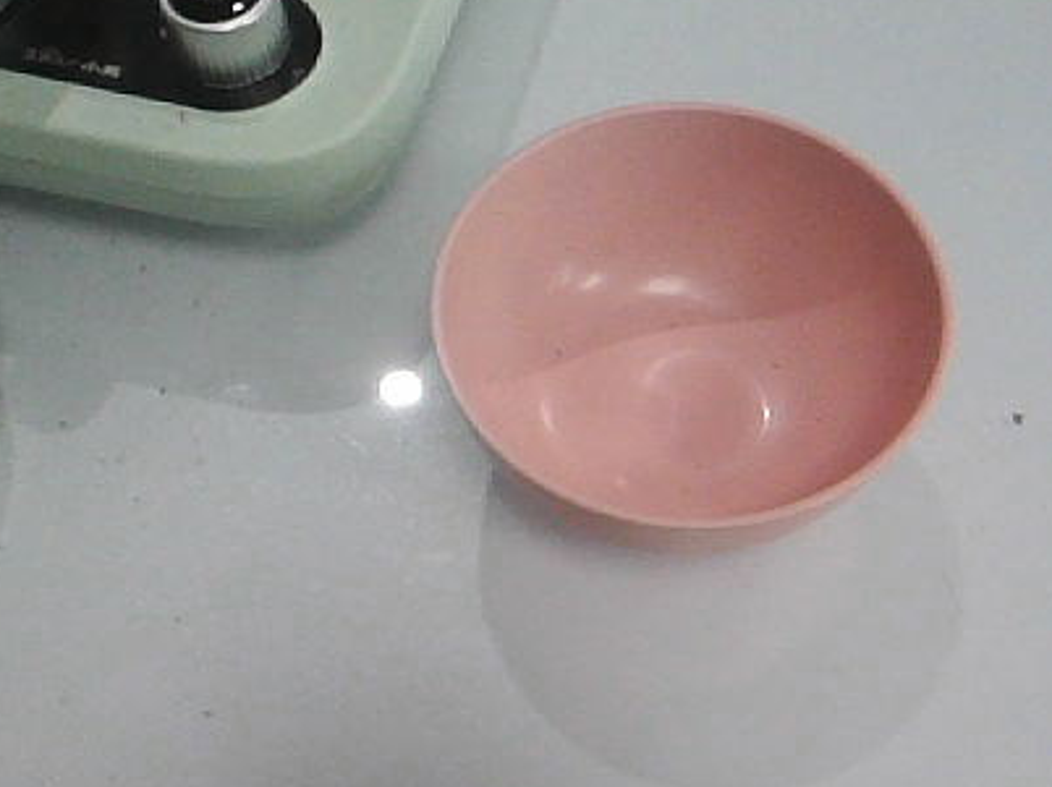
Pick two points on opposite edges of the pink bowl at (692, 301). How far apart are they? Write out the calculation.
Real size ~ 13.4 cm
Opposite edges: (432, 299), (947, 335)
Size in the image = sqrt((947 - 432)**2 + (335 - 299)**2) = 516 px
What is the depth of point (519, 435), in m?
0.358
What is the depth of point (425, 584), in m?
0.369
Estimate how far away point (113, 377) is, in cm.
39.8
